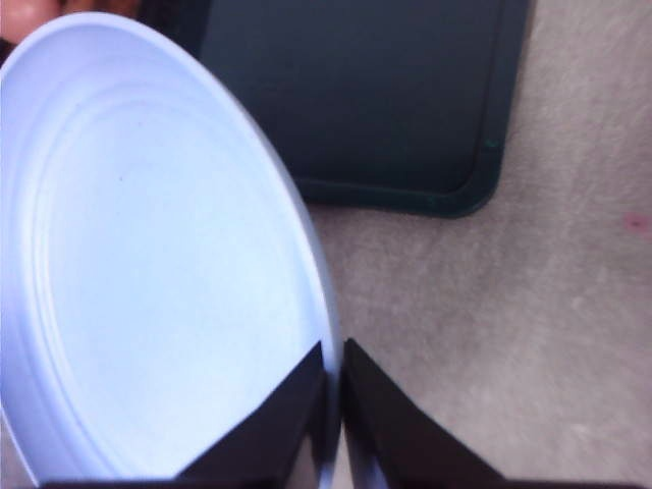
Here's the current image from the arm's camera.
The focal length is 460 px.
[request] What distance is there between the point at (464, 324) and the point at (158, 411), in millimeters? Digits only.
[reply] 145
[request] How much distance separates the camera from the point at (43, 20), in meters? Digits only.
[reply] 0.332
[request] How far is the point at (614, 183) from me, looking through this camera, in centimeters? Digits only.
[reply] 21.9
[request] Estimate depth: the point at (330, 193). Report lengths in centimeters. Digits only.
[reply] 26.5
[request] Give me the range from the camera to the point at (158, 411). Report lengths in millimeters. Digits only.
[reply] 178
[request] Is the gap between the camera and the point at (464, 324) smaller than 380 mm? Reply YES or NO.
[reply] YES
